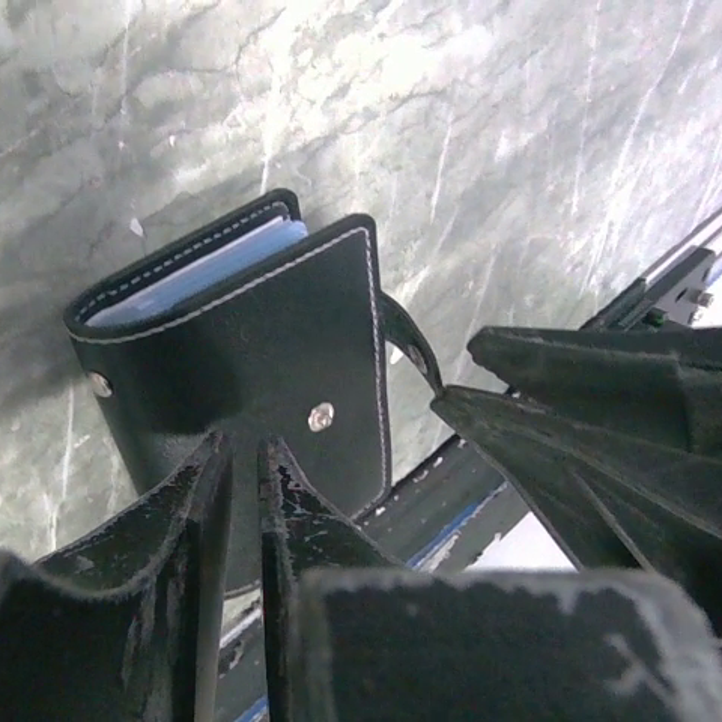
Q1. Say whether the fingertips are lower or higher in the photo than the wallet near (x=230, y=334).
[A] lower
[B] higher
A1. A

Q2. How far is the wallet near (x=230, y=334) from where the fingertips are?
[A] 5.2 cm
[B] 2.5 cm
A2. B

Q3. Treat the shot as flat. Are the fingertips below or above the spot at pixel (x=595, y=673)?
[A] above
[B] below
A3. A

